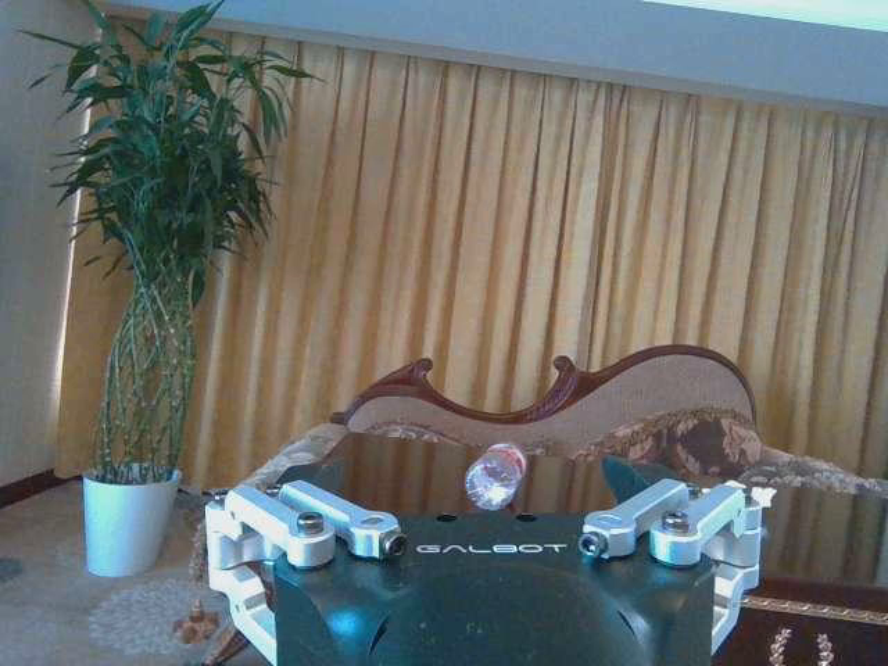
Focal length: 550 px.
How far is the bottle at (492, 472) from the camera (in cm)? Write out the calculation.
True size: about 6.1 cm
Edge pixels: (479, 459), (514, 494)
Size in the image = sqrt((514 - 479)^2 + (494 - 459)^2) = 49 px
Depth = focal length * true size / size in the image = 550 * 6.1 / 49 = 68.5 cm
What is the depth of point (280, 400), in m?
2.754
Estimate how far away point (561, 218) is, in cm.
271.6
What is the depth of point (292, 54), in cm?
267.9
